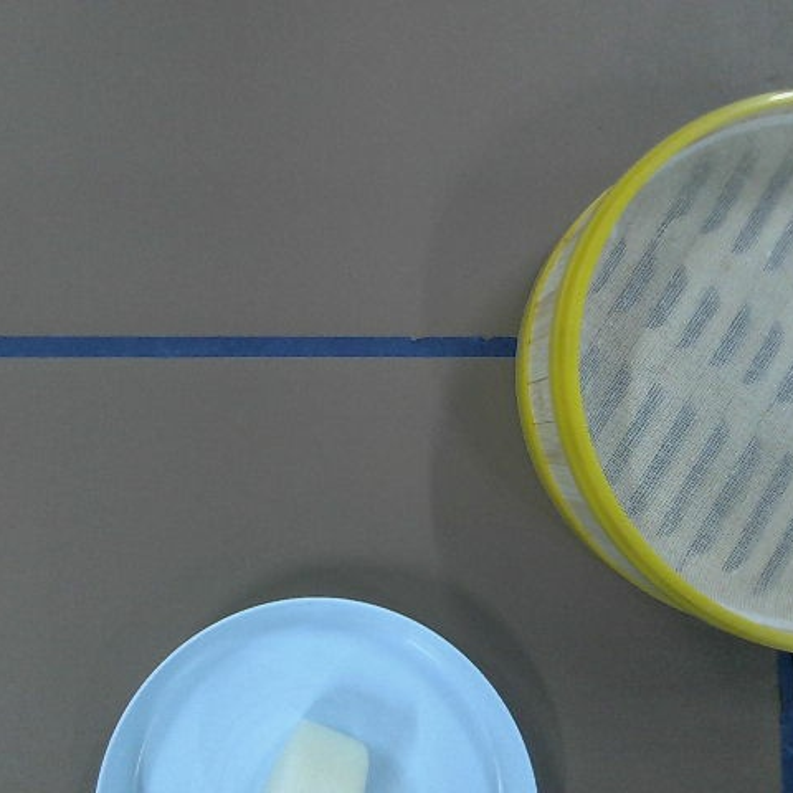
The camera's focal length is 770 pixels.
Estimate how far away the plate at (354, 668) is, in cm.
32.1
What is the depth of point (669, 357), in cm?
32.5
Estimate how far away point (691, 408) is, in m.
0.324
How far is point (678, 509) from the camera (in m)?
0.321
